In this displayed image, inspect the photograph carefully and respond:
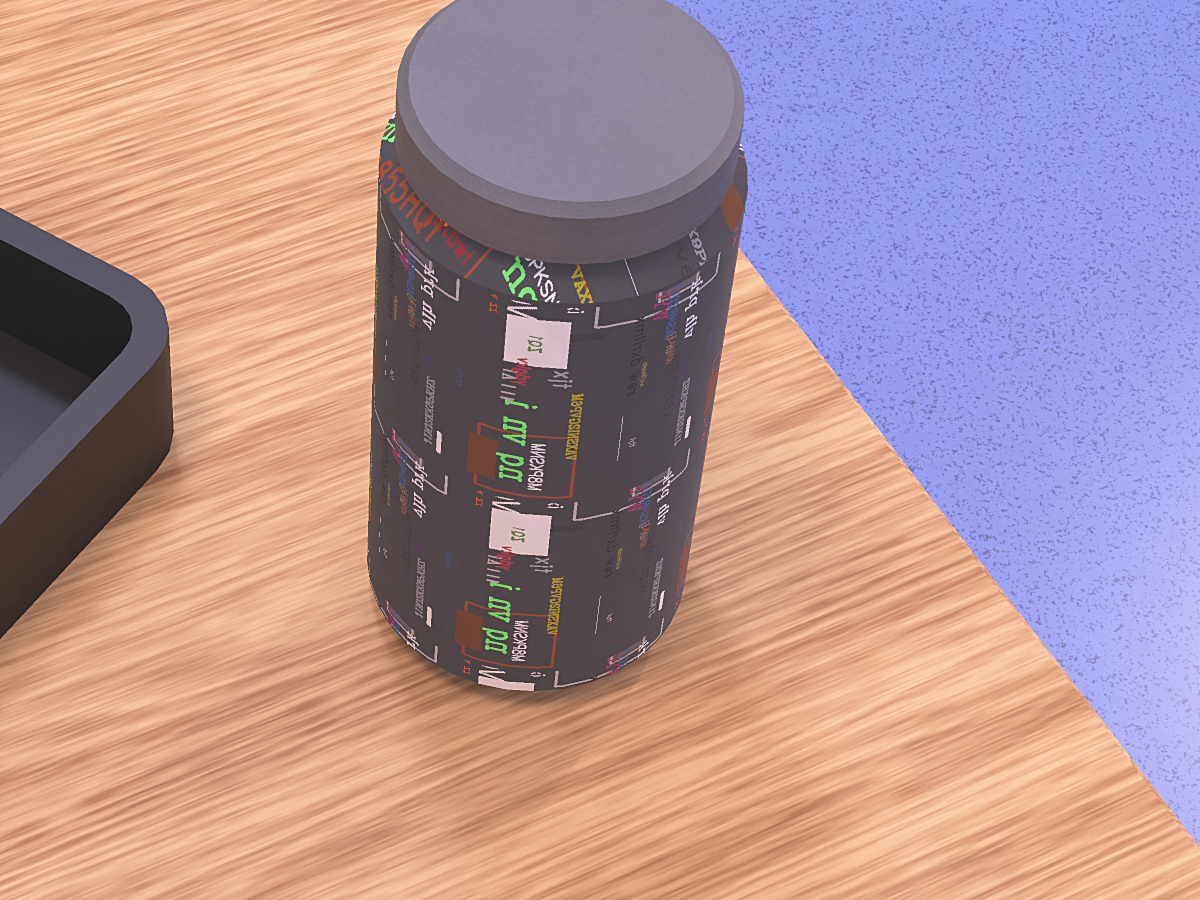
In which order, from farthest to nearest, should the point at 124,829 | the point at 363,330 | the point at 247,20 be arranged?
1. the point at 247,20
2. the point at 363,330
3. the point at 124,829

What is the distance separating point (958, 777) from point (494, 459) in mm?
124

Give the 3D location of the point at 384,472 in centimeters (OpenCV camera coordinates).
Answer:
(-4.1, 0.4, 58.6)

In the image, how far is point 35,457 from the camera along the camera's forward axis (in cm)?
60.3

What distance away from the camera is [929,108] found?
5.373 ft

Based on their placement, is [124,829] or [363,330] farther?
[363,330]

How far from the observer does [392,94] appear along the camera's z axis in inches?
28.48

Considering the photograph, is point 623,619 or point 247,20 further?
point 247,20

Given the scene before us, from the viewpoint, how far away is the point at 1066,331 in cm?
154.1

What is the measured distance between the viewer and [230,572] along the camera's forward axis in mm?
630

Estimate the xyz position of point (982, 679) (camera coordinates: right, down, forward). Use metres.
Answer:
(0.078, 0.047, 0.627)

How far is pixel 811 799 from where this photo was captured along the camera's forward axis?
605mm

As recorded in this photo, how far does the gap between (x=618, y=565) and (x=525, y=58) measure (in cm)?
10.6

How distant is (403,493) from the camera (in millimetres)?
581

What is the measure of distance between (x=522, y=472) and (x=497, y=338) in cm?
3.5

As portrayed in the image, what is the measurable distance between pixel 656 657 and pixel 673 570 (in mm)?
27

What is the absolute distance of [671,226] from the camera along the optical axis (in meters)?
0.519

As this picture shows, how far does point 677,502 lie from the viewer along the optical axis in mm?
585

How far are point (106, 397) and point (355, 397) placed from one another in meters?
0.067

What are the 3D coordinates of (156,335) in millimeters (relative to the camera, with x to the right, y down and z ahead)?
(-90, -23, 626)

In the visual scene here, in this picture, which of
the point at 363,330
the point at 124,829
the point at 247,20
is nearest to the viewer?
the point at 124,829

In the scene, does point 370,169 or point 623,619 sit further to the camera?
point 370,169

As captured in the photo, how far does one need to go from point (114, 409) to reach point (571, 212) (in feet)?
0.469
